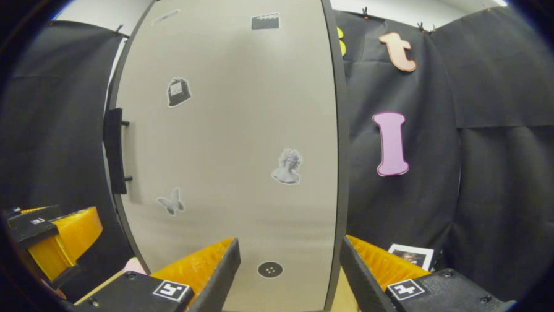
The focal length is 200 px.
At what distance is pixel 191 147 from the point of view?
9.40 inches

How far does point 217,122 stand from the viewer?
0.24 metres

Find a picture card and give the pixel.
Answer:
[412, 255]

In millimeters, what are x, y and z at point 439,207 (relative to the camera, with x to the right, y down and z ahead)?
(701, 222, 643)

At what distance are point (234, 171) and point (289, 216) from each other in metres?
0.09

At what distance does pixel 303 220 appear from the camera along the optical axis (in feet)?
0.81

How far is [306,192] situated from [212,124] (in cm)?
14.8

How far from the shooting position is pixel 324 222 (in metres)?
0.25

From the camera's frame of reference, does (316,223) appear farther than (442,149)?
No

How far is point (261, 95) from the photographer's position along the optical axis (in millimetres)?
234

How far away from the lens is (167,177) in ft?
0.79

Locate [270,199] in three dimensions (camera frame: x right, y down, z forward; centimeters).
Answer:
(-0.8, 6.0, 24.4)

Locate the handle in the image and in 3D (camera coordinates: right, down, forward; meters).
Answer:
[114,150], at (-0.230, -0.018, 0.220)

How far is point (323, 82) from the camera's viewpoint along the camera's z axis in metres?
0.23

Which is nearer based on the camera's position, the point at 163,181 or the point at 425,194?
the point at 163,181

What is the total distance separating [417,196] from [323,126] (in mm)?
704

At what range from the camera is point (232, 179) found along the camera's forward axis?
0.793ft

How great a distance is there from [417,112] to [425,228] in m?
0.56
